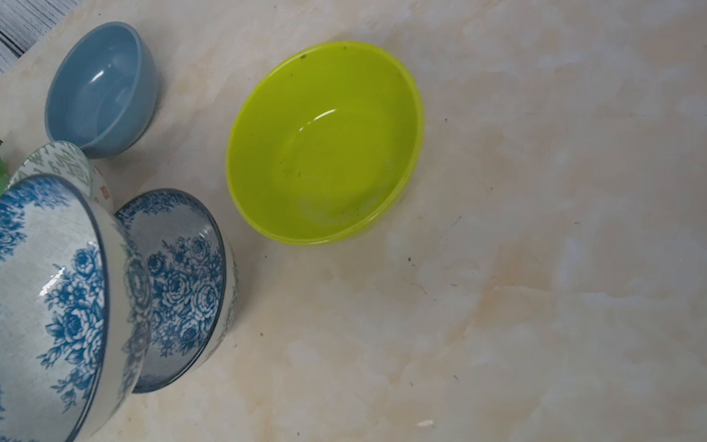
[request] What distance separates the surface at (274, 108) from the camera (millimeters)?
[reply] 255
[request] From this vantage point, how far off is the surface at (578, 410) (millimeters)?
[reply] 209
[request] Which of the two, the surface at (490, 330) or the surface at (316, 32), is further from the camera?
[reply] surface at (316, 32)
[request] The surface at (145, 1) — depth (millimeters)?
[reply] 375
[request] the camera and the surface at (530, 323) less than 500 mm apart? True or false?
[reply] true
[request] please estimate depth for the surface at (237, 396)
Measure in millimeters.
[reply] 247
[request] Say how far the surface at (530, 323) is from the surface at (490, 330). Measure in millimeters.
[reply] 17
